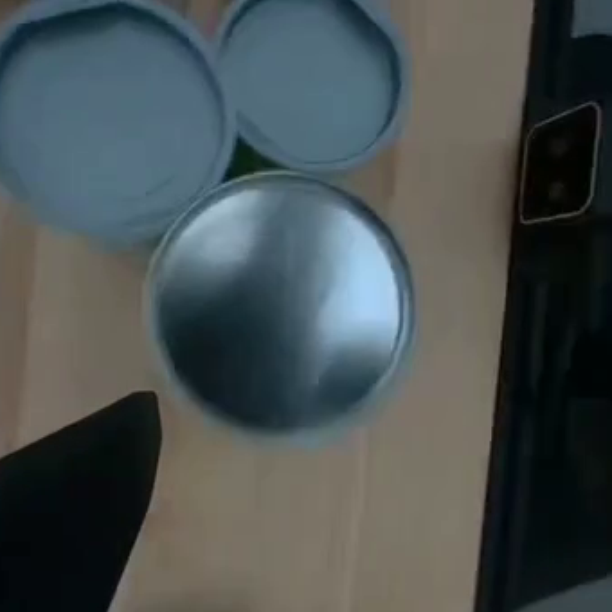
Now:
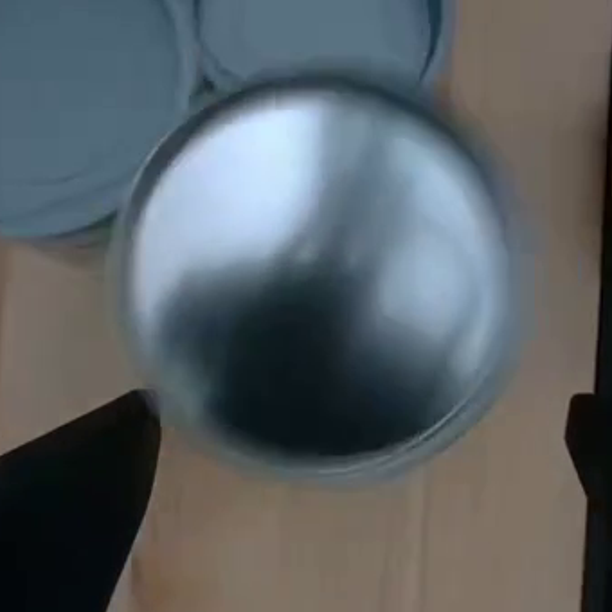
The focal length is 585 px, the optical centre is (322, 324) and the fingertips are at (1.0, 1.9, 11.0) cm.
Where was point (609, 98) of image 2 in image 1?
[520, 140]
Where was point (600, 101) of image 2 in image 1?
[514, 142]
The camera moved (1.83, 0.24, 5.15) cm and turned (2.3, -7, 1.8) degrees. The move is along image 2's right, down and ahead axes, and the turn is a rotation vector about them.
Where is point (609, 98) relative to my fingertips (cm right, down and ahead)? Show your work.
Match in image 1: (520, 140)
Lens distortion: small
Without the rotation = (520, 140) rotated by (-2.3, 7, -1.8) degrees = (595, 150)
Shift in y = 150 − 98 = 52 px
Pixels from centre = 150 − 324 = -174 px
Depth = (focal length × move down − pixels from centre × move ahead) ÷ shift = (585 × 0.24 − (-174) × 5.15) ÷ 52 = (140.4 − (-896.1)) ÷ 52 = 1036.5 ÷ 52 = 19.9 cm
Right of the camera = (x − centre x) × depth ÷ focal length = (609 − 322) × 19.9 ÷ 585 = 9.8 cm
Down from the camera = (y − centre y) × depth ÷ focal length = (98 − 324) × 19.9 ÷ 585 = -7.7 cm
From the fingertips = (right, down, depth) − fingertips = (9.8, -7.7, 19.9) − (1.0, 1.9, 11.0) = (8.8, -9.6, 8.9) cm
Between the fingers? no
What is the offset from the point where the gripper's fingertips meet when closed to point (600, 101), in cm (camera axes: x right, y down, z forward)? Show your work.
Match in image 1: (514, 142)
Lens distortion: small
Without the rotation = (514, 142) rotated by (-2.3, 7, -1.8) degrees = (588, 152)
Shift in y = 152 − 101 = 51 px
Pixels from centre = 152 − 324 = -172 px
Depth = (focal length × move down − pixels from centre × move ahead) ÷ shift = (585 × 0.24 − (-172) × 5.15) ÷ 51 = (140.4 − (-885.8)) ÷ 51 = 1026.2 ÷ 51 = 20.1 cm
Right of the camera = (x − centre x) × depth ÷ focal length = (600 − 322) × 20.1 ÷ 585 = 9.6 cm
Down from the camera = (y − centre y) × depth ÷ focal length = (101 − 324) × 20.1 ÷ 585 = -7.7 cm
From the fingertips = (right, down, depth) − fingertips = (9.6, -7.7, 20.1) − (1.0, 1.9, 11.0) = (8.6, -9.6, 9.1) cm
Between the fingers? no
